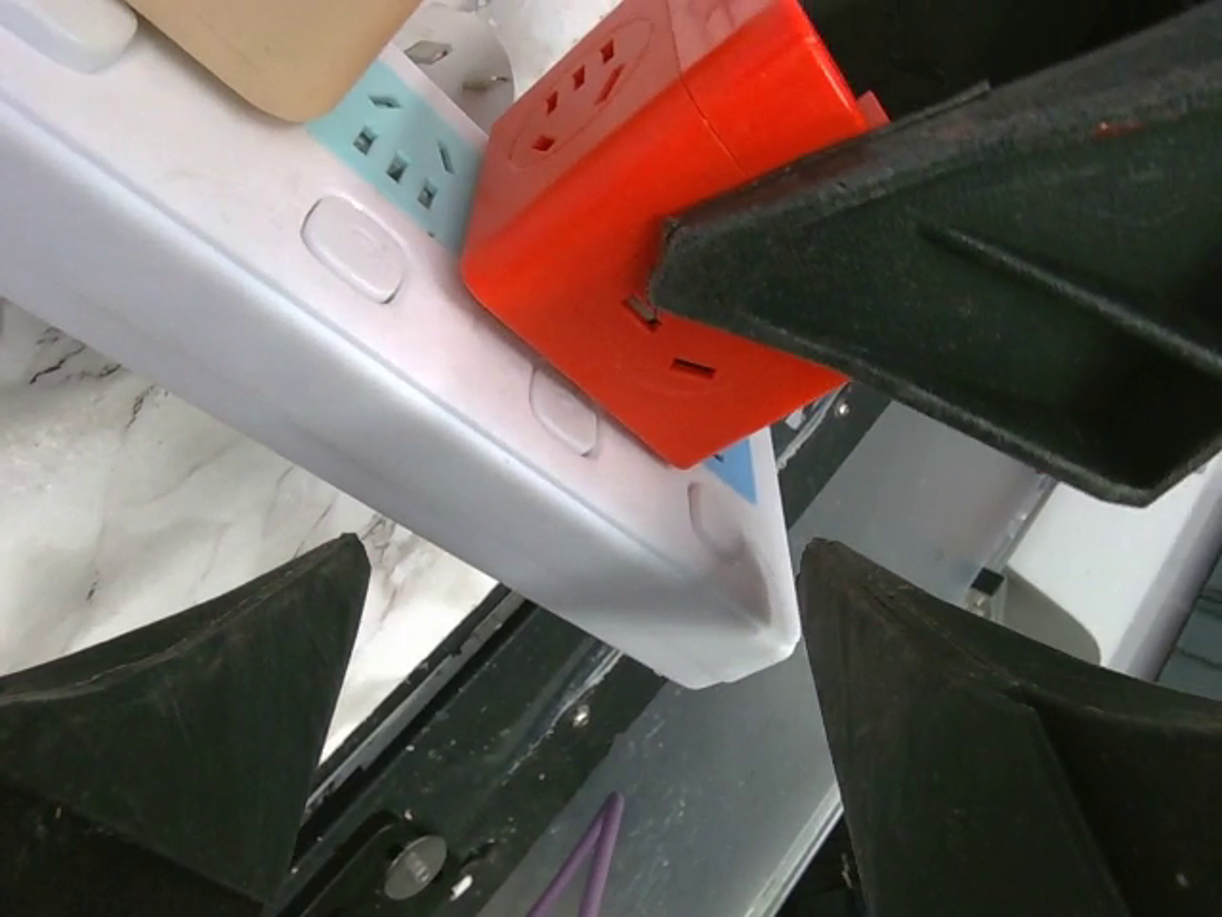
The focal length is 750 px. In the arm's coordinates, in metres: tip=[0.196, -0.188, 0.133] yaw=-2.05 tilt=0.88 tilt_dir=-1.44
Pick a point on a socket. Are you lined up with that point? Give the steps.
Socket: pixel (231, 285)
Where the gripper would land if lowered vertically: (584, 561)
Gap right in the picture ≈ -0.054 m
Gap up in the picture ≈ 0.061 m
Picture right, in the arm's axes = (cos(yaw), sin(yaw)) = (cos(-2.05), sin(-2.05)) = (-0.461, -0.887)
Picture up, in the arm's axes = (-sin(yaw), cos(yaw)) = (0.887, -0.461)
Move = gap right · picture right + gap up · picture up = -0.054 · (-0.461, -0.887) + 0.061 · (0.887, -0.461) = (0.079, 0.020) m
New position = tip + move = (0.196, -0.188) + (0.079, 0.020) = (0.275, -0.168) m
Length of the move = √(0.079² + 0.020²) = 0.081 m
Lined up (within 0.02 m)? 0.081 ≥ 0.02, so no
